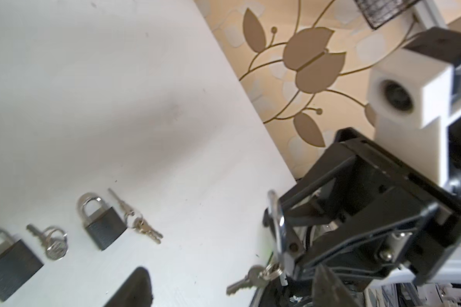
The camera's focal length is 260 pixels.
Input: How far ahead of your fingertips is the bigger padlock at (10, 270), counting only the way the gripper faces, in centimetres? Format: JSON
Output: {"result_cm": 7.4}
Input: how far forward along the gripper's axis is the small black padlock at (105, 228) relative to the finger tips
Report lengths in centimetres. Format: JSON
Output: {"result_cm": 13.6}
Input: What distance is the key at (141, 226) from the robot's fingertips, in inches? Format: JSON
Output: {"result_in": 9.4}
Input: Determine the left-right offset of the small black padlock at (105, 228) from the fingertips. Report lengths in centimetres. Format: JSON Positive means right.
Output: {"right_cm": -13.0}
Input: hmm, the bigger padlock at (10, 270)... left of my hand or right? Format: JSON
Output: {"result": "left"}
